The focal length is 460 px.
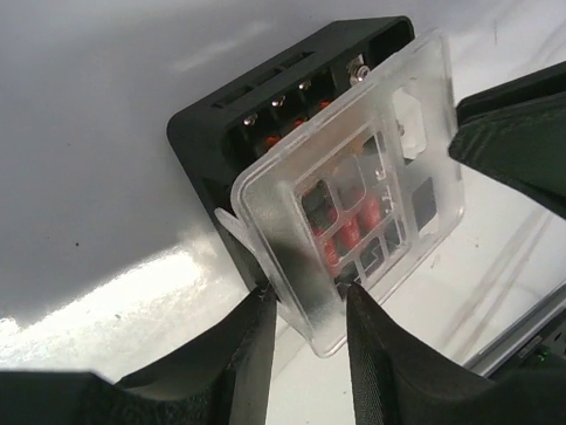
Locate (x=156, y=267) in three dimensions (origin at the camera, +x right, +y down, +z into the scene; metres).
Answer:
(-0.044, 0.019, 0.160)

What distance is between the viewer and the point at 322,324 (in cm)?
15.4

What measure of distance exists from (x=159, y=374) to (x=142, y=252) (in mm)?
84

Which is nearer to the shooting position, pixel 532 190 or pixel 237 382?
pixel 237 382

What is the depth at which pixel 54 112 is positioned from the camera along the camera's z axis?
12.9 centimetres

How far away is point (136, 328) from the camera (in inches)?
6.35

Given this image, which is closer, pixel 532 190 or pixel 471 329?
pixel 532 190

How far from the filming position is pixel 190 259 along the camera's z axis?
16.7cm

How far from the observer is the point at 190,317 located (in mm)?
174

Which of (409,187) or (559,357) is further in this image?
(559,357)

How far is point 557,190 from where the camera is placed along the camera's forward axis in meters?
0.14

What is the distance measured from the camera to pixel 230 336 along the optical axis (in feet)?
0.32

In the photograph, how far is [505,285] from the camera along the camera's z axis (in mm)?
354

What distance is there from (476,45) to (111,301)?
0.22m

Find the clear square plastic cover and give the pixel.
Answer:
(346, 175)

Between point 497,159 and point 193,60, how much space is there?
0.10 metres

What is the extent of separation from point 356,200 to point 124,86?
79 mm

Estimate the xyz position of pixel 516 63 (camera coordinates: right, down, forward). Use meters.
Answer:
(0.142, -0.091, 0.274)

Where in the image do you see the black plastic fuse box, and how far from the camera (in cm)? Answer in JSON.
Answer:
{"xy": [212, 139], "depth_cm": 12.2}
